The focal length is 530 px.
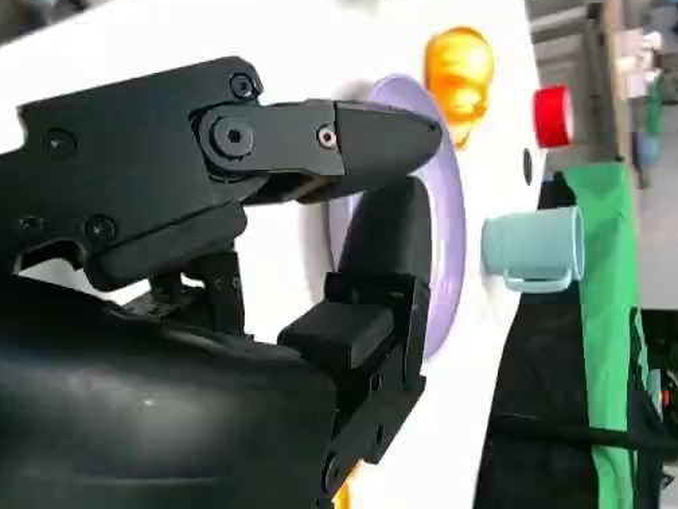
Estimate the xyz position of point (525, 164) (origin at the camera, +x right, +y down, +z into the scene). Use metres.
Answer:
(0.272, -0.131, 0.770)

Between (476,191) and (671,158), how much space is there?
8.924ft

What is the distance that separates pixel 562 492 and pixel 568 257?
415mm

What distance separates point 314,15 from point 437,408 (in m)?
0.327

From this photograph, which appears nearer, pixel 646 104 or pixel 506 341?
pixel 506 341

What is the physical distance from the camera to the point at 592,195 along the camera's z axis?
3.638 feet

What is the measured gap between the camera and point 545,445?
809 mm

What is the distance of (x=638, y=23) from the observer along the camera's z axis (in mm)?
2136

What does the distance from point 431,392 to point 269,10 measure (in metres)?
0.318

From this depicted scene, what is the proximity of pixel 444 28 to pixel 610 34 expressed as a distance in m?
1.538

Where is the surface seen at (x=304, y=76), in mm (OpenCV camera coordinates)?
(-20, -104, 308)

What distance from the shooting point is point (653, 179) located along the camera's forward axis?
2.670m

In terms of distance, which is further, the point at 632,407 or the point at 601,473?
the point at 632,407

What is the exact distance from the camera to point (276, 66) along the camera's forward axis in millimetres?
285

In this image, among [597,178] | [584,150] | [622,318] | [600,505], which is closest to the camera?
[600,505]

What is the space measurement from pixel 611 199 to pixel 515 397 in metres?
0.498

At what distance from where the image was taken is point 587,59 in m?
1.857

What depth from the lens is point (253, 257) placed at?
0.266 m

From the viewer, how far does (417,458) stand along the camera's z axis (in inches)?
16.45

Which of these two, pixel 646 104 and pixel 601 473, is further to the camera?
pixel 646 104

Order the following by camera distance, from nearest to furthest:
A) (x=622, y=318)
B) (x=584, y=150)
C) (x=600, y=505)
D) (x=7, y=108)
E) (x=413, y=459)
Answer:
1. (x=7, y=108)
2. (x=413, y=459)
3. (x=600, y=505)
4. (x=622, y=318)
5. (x=584, y=150)

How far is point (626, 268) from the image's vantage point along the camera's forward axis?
104.7cm

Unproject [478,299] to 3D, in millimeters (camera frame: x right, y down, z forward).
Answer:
(148, 48, 558)
